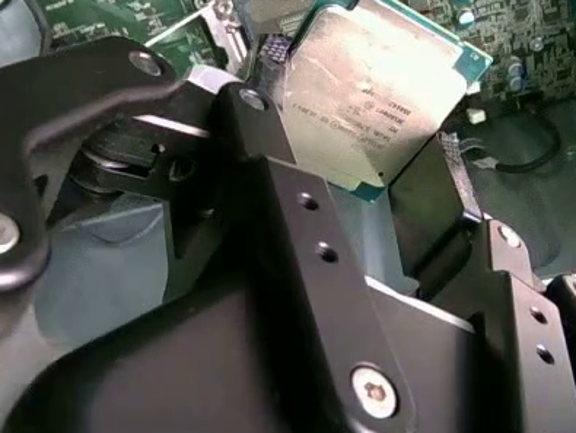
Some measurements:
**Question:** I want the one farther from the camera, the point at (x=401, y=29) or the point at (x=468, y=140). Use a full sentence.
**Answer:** Depth comparison of the point at (x=401, y=29) and the point at (x=468, y=140): the farther is the point at (x=468, y=140).

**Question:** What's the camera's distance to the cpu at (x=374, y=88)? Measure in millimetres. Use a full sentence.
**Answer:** The cpu at (x=374, y=88) lies at roughly 141 mm from the camera.

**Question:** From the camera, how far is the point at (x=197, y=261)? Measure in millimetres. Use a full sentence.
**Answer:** Measured from the camera, the point at (x=197, y=261) is 102 mm away.

